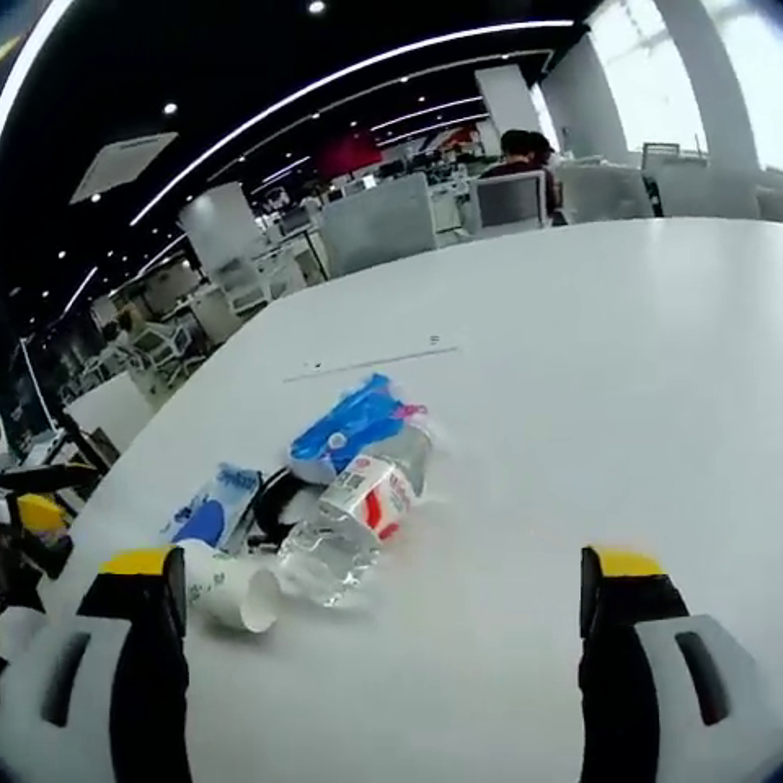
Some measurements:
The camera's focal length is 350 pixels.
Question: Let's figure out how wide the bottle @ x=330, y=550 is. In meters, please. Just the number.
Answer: 0.06

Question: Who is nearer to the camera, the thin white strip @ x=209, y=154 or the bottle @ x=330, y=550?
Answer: bottle

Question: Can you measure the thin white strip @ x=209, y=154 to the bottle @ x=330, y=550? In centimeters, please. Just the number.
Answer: 545

